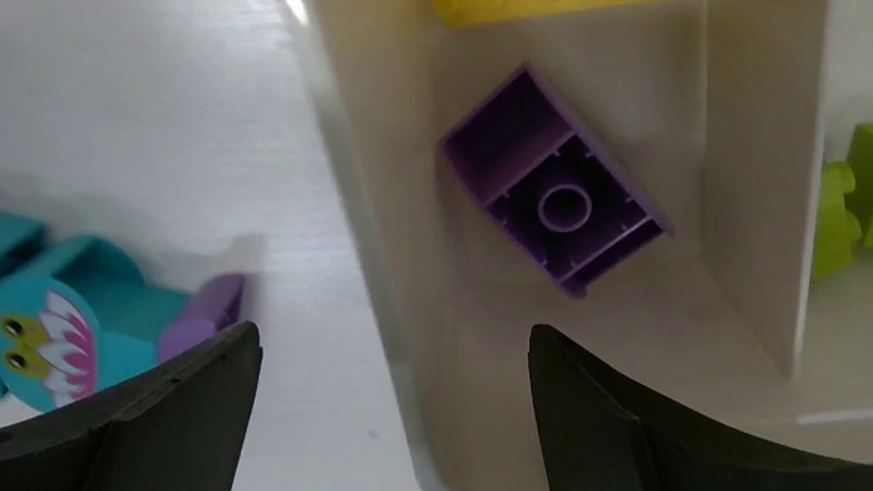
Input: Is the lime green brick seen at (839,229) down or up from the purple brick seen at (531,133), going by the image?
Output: down
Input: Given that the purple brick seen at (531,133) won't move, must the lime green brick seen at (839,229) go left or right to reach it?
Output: left
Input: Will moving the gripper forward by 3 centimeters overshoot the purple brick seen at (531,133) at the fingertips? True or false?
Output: false
